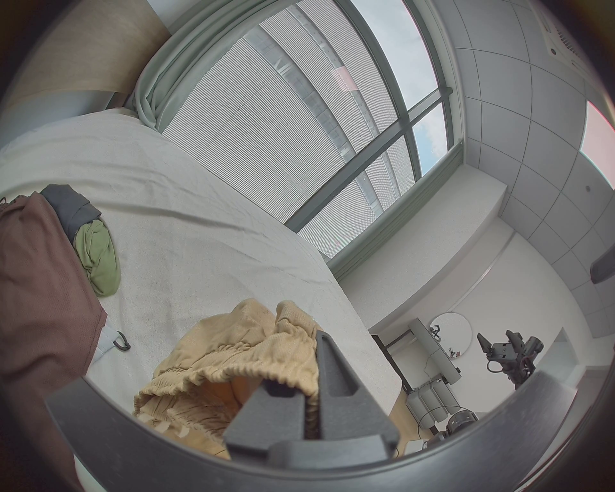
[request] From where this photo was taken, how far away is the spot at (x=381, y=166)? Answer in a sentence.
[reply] Along the camera's viewing axis, the spot at (x=381, y=166) is 4.9 feet out.
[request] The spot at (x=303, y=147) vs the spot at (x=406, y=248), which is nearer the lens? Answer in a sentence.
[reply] In the comparison between the spot at (x=303, y=147) and the spot at (x=406, y=248), the closer to the camera is the spot at (x=303, y=147).
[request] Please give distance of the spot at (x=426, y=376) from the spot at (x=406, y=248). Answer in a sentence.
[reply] The 3D distance between the spot at (x=426, y=376) and the spot at (x=406, y=248) comes to 6.2 feet.
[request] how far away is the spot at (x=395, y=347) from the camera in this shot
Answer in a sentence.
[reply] By my estimate, the spot at (x=395, y=347) is 6.7 feet from the camera.
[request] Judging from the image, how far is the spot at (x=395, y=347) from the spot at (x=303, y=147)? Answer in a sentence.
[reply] The Euclidean distance from the spot at (x=395, y=347) to the spot at (x=303, y=147) measures 9.1 feet.
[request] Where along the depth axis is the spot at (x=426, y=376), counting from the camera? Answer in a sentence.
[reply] From the lens, the spot at (x=426, y=376) is about 5.3 feet away.
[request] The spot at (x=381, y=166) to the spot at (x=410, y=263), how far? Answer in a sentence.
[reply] The 3D distance between the spot at (x=381, y=166) and the spot at (x=410, y=263) comes to 3.8 feet.
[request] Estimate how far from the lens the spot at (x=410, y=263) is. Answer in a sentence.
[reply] The distance from the camera to the spot at (x=410, y=263) is 5.9 feet.
